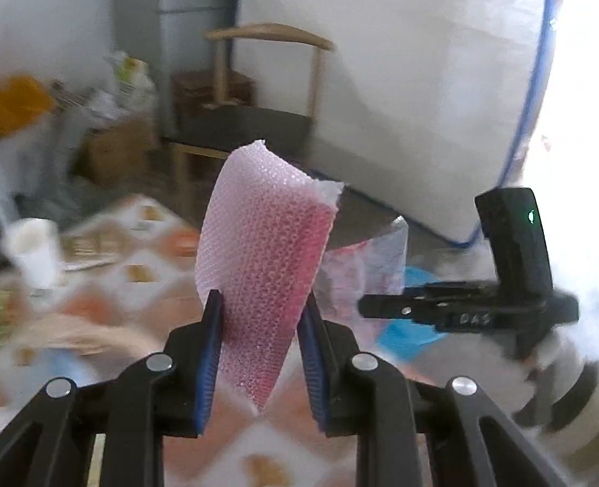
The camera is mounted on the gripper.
measured depth of the spot at (85, 77): 153.4 cm
the spot at (102, 132) distance from lens: 118.5 cm
true distance the spot at (425, 389) to the spot at (102, 132): 149.6 cm
range to the spot at (230, 300): 11.7 cm
